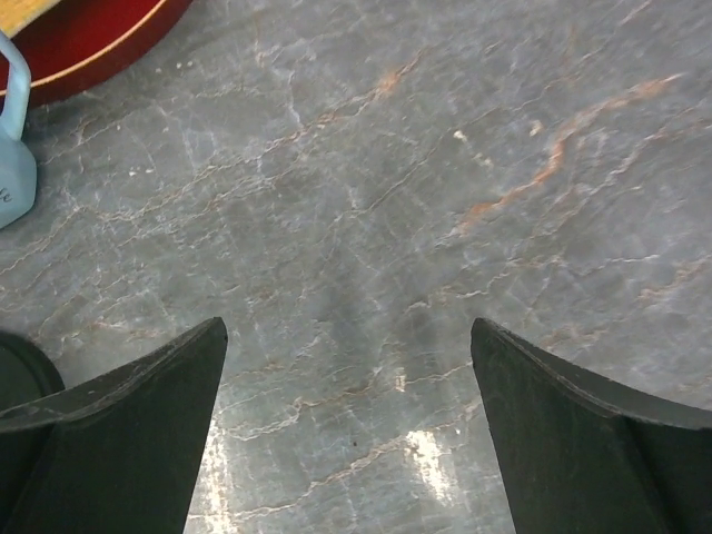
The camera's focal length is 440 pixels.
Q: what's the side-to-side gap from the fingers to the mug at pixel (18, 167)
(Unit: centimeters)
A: Left 18.2 cm
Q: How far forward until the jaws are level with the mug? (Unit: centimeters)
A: 11.7 cm
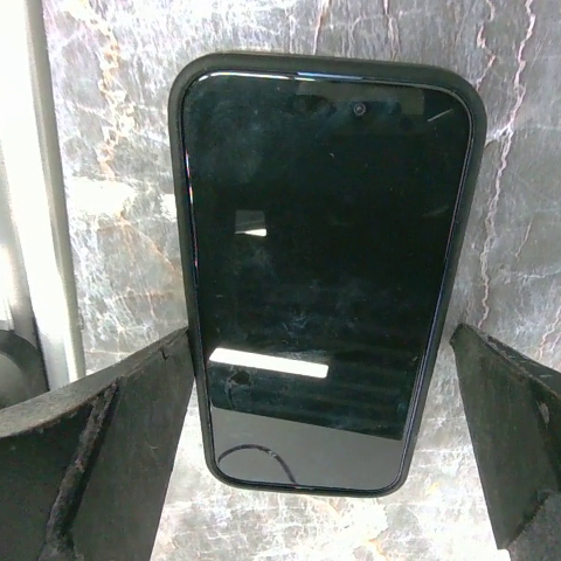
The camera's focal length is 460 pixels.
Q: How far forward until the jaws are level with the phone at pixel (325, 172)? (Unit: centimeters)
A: 1.3 cm
